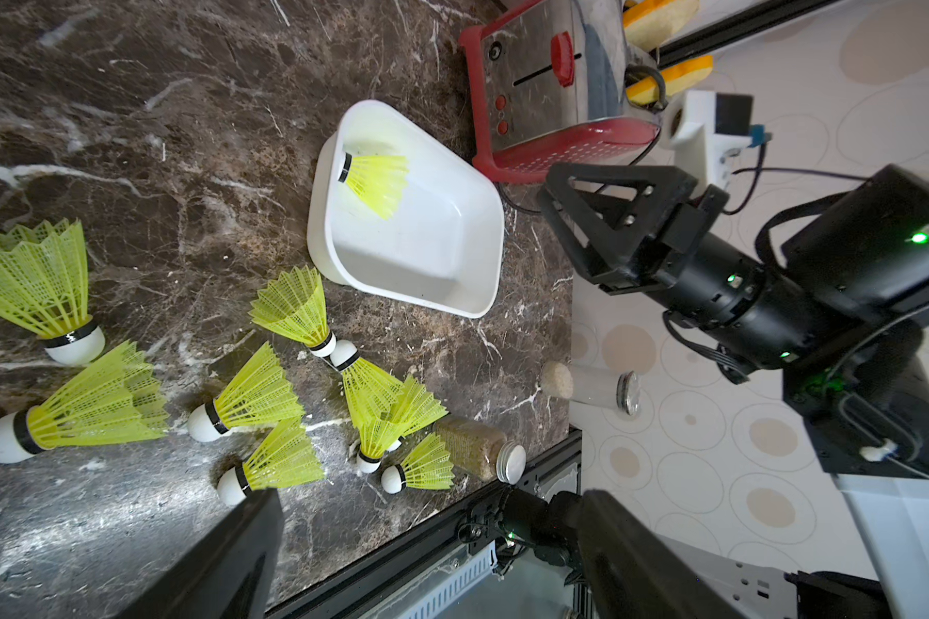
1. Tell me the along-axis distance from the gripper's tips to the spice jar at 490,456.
Approximately 8.8in.
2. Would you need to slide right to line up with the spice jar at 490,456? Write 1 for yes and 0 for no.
1
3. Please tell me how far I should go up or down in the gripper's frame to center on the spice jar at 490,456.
The gripper should go 9.4in down.
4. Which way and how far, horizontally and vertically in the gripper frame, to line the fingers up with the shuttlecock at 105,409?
You'd move 7.4in to the left and 2.0in down.
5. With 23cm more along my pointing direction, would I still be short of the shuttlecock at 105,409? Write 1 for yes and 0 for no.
0
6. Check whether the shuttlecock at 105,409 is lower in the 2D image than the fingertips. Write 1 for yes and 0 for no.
0.
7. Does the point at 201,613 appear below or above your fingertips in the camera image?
In the camera image, the point at 201,613 is below the fingertips.
